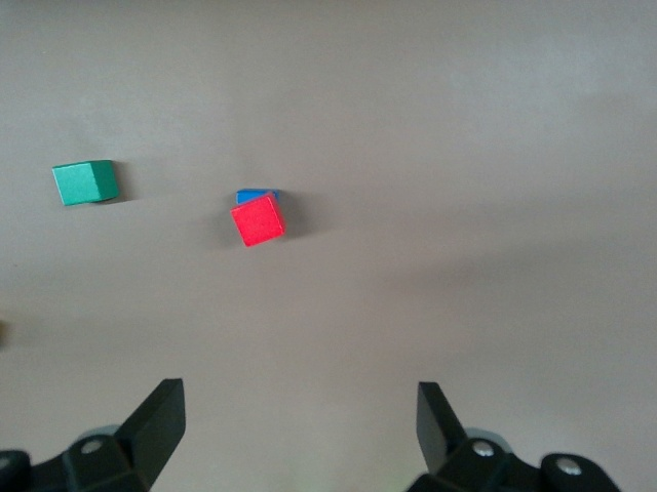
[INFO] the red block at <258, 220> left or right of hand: left
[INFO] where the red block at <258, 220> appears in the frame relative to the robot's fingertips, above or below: above
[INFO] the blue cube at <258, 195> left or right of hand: left
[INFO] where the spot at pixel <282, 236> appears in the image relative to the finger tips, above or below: above
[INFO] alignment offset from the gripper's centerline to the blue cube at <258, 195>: 7.8 centimeters to the left, then 8.6 centimeters up
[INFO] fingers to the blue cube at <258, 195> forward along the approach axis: 35.2 centimeters
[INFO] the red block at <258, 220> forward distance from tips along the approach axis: 30.4 centimeters
